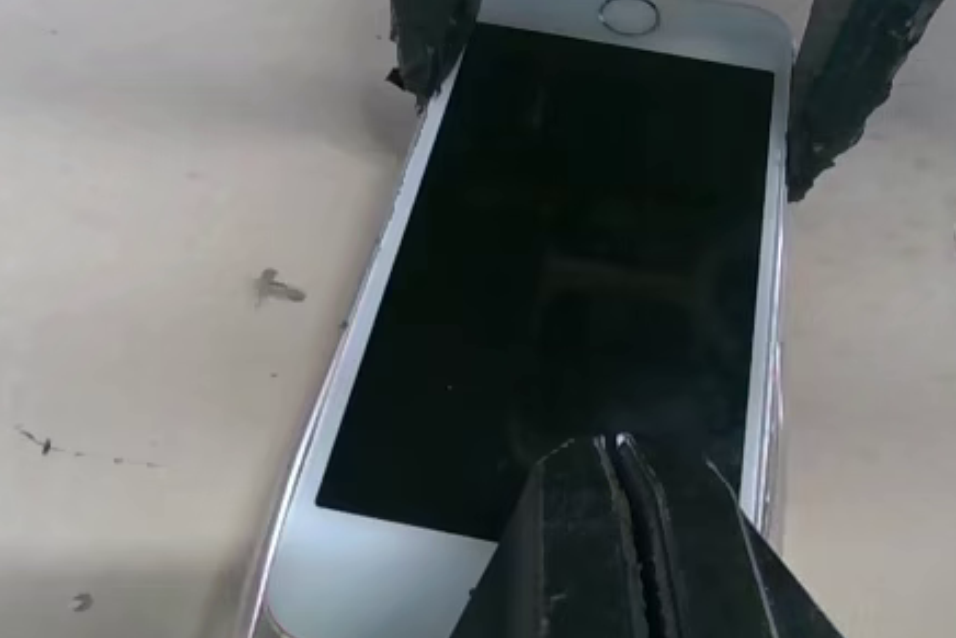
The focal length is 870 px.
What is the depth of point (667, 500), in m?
0.081
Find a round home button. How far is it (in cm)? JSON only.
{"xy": [628, 14], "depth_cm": 14.0}
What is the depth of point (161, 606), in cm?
9.5
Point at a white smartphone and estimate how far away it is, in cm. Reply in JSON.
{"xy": [573, 275], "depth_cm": 11.7}
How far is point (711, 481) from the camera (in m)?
0.087
